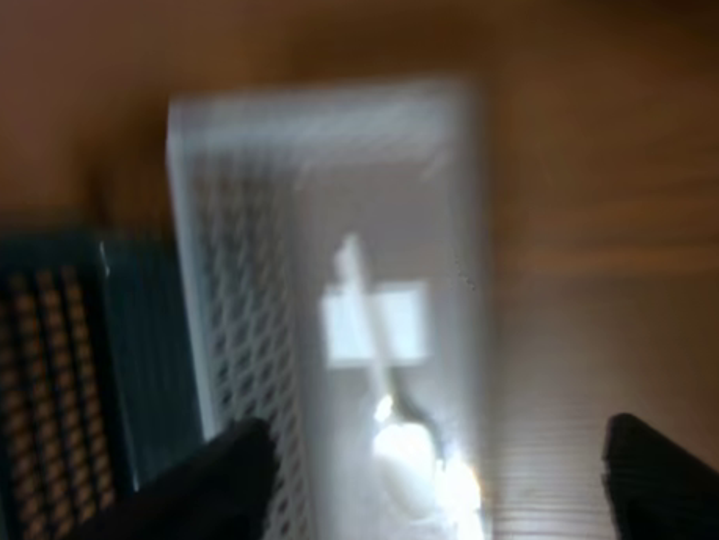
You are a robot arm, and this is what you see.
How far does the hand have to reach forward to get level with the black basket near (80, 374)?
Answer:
Approx. 18.4 centimeters.
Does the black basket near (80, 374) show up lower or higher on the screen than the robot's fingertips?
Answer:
Higher.
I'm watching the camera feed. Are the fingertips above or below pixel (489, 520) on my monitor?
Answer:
Above.
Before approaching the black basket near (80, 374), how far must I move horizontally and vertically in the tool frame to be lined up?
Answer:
Left 21.8 centimeters, down 11.8 centimeters.
